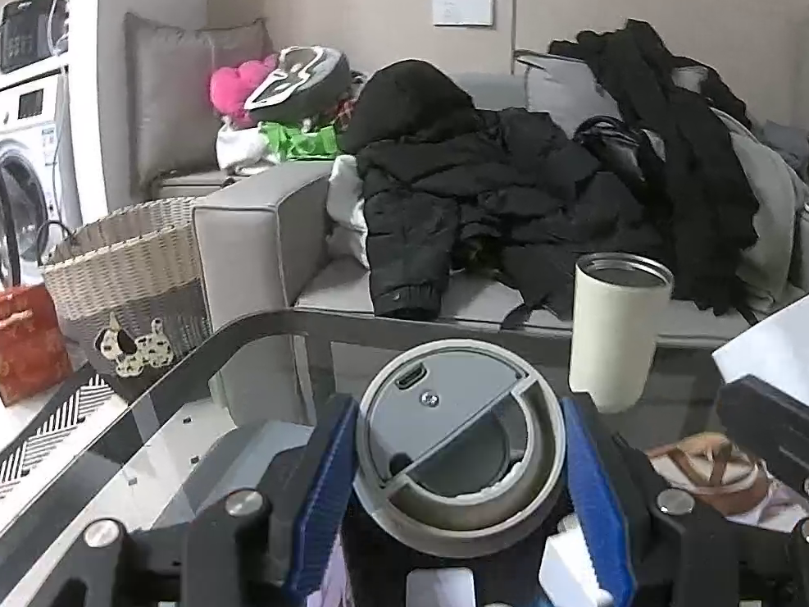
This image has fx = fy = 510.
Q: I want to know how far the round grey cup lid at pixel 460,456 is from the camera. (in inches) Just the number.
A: 4
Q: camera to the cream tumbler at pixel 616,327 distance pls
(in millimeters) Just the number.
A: 402
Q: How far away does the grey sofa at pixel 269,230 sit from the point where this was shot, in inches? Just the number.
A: 31
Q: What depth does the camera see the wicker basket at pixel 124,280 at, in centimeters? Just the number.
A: 92
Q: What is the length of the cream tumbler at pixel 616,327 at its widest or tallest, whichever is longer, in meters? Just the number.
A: 0.15
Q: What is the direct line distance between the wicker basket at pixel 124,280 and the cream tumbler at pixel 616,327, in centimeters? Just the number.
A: 100
